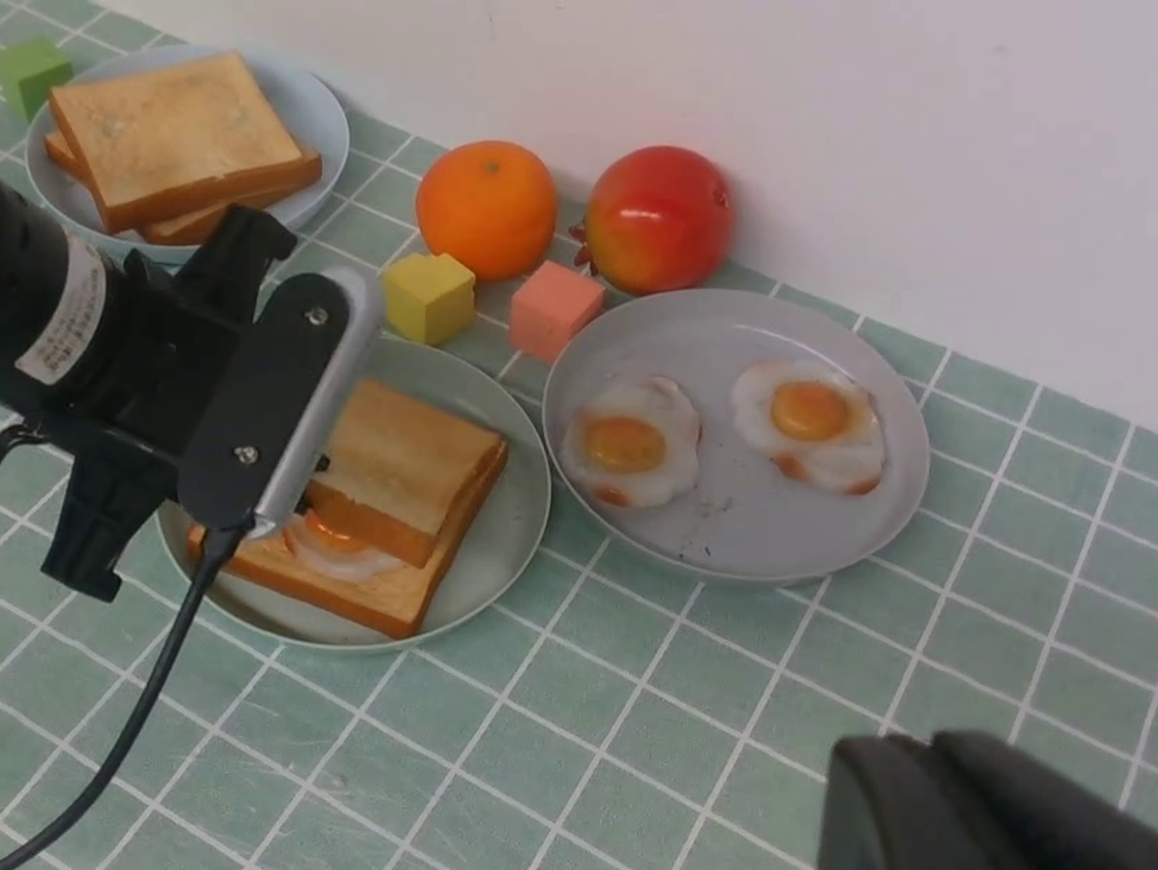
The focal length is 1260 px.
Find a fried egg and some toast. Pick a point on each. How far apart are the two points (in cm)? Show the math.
Fried egg: pixel (632, 435), depth ≈ 62.3 cm
Toast: pixel (180, 141), depth ≈ 71.4 cm
Difference in the image plane ≈ 29.4 cm
Depth difference = 71.4 − 62.3 = 9.1 cm
Total distance = √(difference in the image plane² + depth difference²) = √(29.4² + 9.1²) = 30.8 cm
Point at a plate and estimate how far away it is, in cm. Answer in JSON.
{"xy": [756, 528], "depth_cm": 59.9}
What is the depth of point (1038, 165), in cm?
57.9
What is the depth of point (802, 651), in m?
0.563
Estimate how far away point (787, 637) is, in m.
0.568
